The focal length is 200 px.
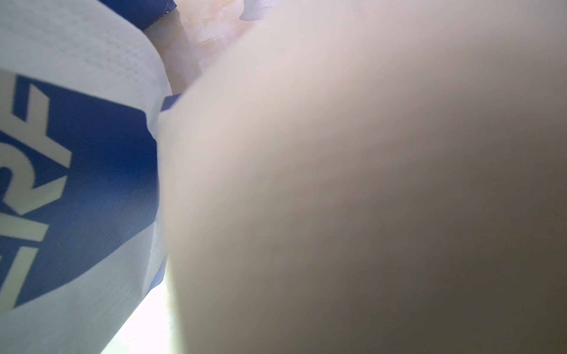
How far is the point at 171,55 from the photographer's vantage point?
24.5 cm

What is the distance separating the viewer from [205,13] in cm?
25.7

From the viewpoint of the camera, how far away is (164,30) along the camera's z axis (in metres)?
0.25

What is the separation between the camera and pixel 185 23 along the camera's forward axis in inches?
9.91
